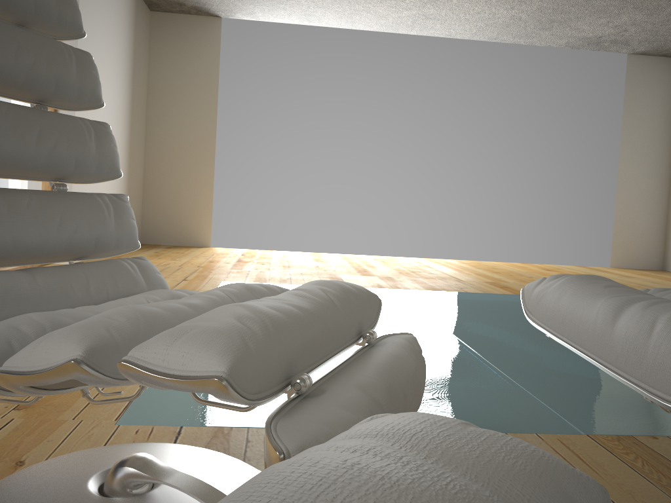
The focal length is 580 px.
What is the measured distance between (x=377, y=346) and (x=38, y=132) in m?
0.69

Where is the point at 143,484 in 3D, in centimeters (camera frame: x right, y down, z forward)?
(-30, 39, 91)

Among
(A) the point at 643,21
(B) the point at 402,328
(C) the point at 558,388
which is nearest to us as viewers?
(C) the point at 558,388

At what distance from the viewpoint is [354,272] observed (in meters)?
4.64

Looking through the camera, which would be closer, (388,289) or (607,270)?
(388,289)

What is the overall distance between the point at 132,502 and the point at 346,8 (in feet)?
18.0

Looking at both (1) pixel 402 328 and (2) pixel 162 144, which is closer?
(1) pixel 402 328

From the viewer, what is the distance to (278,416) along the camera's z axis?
1.94 ft

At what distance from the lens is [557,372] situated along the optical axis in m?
1.97

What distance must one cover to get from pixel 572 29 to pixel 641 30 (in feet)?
2.16

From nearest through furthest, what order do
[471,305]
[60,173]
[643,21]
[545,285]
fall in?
[545,285] < [60,173] < [471,305] < [643,21]

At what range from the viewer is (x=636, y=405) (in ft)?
5.46

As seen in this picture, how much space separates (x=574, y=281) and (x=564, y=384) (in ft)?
3.72

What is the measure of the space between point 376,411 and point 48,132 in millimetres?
763

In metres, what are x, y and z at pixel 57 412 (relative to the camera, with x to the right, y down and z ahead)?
(-0.65, 0.42, 1.36)

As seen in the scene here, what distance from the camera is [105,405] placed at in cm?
142

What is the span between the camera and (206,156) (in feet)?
20.4

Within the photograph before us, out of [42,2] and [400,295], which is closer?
[42,2]

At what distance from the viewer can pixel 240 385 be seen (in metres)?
0.56

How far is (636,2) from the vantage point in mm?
5074

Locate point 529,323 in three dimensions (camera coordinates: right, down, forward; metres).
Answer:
(0.95, 0.44, 2.85)

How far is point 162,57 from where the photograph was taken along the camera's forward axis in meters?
6.12

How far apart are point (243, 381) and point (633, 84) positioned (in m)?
7.25
